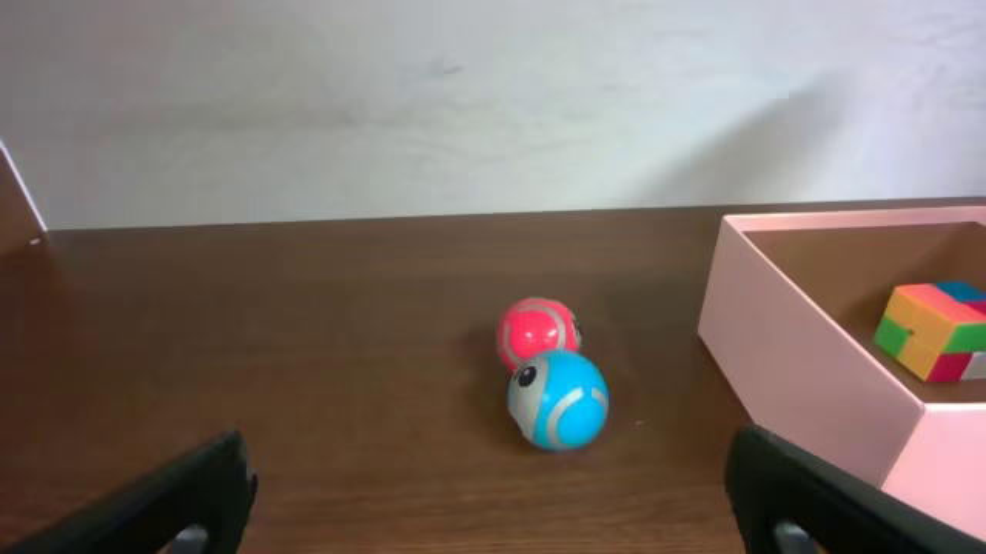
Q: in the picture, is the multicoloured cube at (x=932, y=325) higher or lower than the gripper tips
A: higher
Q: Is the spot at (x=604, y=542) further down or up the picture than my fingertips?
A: down
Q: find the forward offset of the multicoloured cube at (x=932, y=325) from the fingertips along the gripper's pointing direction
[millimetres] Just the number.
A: 215
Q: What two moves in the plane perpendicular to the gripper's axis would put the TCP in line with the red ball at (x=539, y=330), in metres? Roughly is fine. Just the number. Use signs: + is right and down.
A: [+0.03, +0.10]
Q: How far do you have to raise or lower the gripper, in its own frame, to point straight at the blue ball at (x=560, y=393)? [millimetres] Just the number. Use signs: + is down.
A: +106
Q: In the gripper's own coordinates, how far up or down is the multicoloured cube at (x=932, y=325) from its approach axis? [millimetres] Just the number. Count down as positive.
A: +103
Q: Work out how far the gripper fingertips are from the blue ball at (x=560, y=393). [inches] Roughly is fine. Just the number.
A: 7
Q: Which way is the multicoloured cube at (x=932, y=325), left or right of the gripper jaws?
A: right
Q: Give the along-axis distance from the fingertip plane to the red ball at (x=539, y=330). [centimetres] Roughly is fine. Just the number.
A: 21
